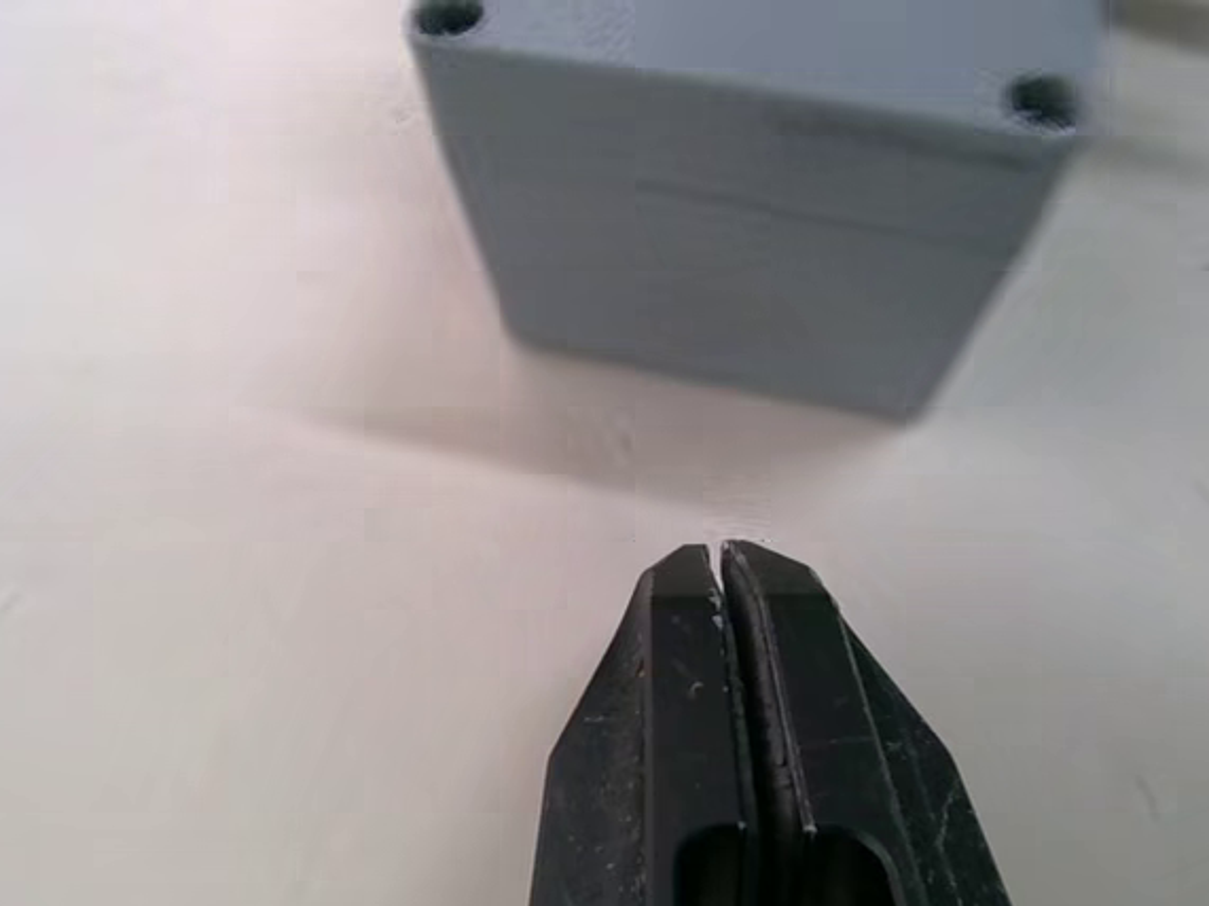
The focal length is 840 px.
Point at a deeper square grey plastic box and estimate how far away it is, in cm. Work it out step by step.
Position in the image: (769, 195)
Opposite edges: (466, 208), (1040, 208)
Span in the image = 1040 - 466 = 574 px
Physical span ≈ 6.9 cm
Distance = focal length * physical span / span in the image = 840 * 6.9 / 574 = 10.1 cm
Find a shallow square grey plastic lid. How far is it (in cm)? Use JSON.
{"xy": [915, 58], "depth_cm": 8.4}
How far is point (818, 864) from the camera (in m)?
0.058
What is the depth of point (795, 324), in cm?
11.5
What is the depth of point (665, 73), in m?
0.085
